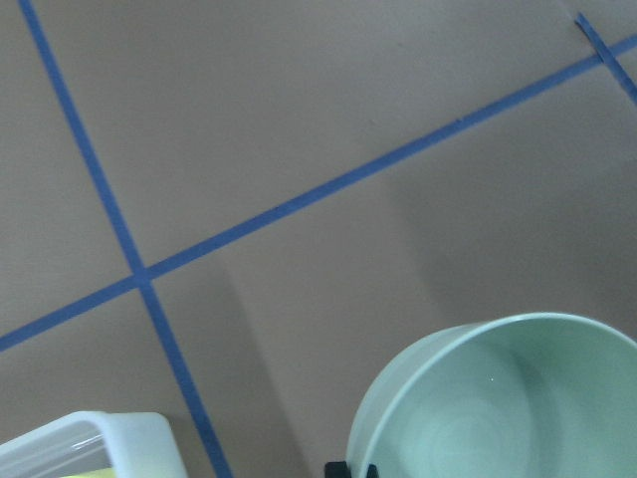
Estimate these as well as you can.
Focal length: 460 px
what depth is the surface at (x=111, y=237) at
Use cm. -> Approximately 32.1 cm.
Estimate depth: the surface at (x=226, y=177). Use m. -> The depth is 0.330 m.
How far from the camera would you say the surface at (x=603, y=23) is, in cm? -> Maybe 35.6 cm.
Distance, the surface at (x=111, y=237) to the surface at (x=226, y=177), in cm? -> I'd say 8.9 cm.
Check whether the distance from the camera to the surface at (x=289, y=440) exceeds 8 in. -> yes
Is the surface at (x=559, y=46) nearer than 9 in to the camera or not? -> no
